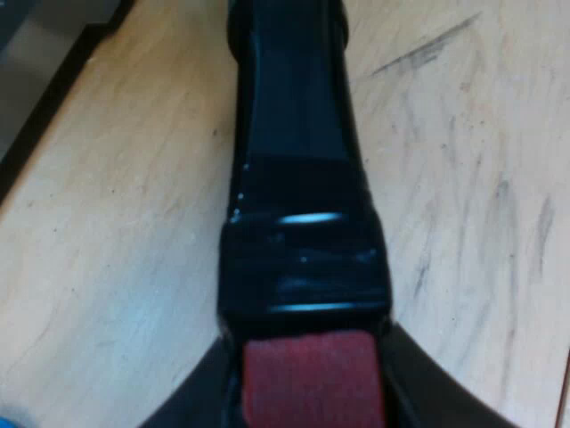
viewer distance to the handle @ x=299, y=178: 92 mm
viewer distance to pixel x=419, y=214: 241 mm
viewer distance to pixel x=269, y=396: 77 mm
